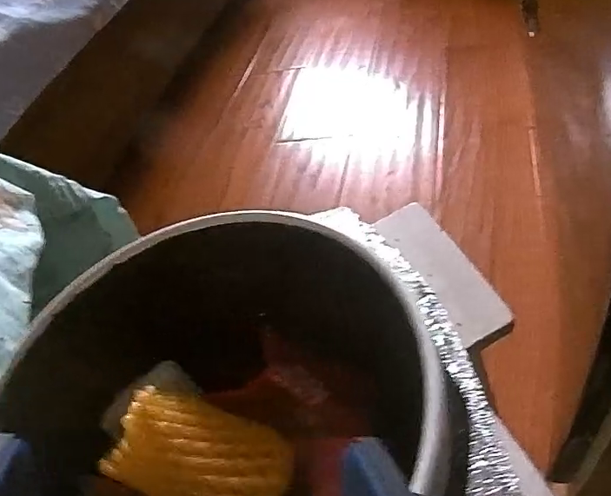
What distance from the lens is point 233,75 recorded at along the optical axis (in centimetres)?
133.4

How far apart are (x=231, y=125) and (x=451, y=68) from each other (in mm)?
502

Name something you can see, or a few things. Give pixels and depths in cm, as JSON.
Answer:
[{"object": "bin", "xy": [420, 332], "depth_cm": 16.6}, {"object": "yellow pack", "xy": [213, 461], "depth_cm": 20.6}]

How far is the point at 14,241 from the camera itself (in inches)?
13.27

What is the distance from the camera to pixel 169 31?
50.35 inches

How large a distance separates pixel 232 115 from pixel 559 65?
0.94 metres

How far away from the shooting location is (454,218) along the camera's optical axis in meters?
0.80

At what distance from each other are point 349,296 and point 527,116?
81.4 centimetres

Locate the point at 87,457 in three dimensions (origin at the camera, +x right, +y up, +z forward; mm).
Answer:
(-110, -109, 245)

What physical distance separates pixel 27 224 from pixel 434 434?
352mm

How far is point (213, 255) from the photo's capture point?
0.25 m

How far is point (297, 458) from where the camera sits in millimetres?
231

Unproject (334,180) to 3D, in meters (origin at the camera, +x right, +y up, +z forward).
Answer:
(0.053, 0.119, 0.946)

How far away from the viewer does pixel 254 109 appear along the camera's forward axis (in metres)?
1.19

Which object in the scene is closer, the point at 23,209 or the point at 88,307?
the point at 88,307

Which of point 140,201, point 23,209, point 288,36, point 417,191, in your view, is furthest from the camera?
point 288,36

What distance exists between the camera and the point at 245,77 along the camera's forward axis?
1.31 meters

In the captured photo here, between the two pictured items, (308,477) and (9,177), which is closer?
(308,477)
